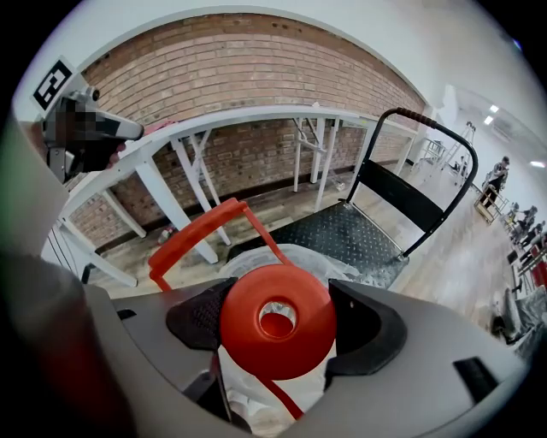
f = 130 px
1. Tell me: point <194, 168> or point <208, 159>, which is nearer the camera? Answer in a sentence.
It looks like point <194, 168> is nearer.
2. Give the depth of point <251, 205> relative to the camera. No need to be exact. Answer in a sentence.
Its depth is about 115 cm.
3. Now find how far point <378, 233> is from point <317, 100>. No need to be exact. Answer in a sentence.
The distance is about 112 cm.
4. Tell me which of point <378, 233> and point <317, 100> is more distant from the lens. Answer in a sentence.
Point <317, 100> lies farther out.
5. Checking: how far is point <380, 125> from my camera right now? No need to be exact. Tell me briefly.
Depth: 46 cm.
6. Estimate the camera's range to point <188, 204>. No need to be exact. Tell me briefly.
Somewhere near 101 cm.
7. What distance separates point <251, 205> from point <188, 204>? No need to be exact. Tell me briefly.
58 cm
